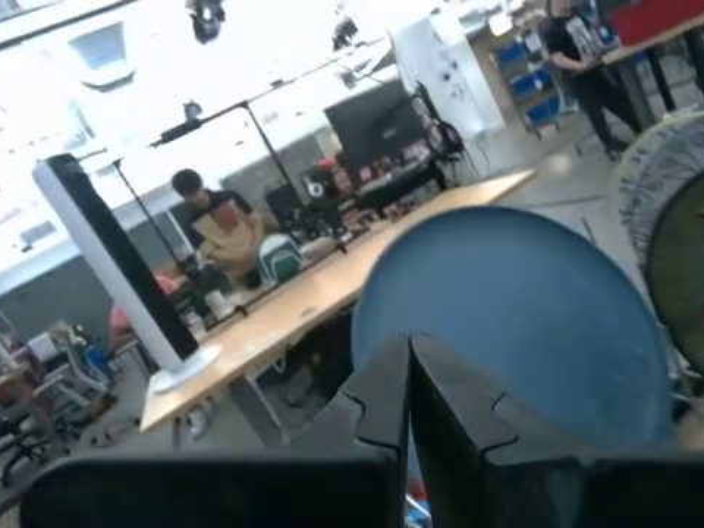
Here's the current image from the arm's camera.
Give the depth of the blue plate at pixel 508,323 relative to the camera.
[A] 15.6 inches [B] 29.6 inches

A

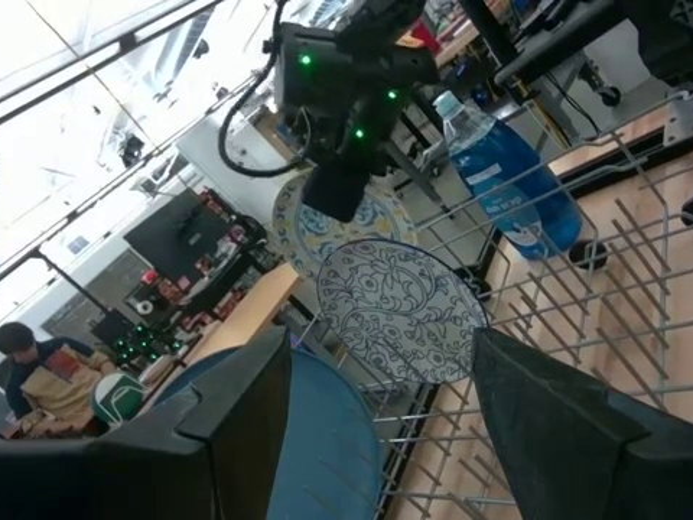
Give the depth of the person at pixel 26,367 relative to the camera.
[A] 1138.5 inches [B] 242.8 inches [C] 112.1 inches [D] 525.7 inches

C

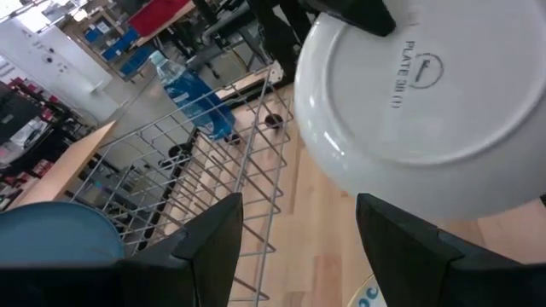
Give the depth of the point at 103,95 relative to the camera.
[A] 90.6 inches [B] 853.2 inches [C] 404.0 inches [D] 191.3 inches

D

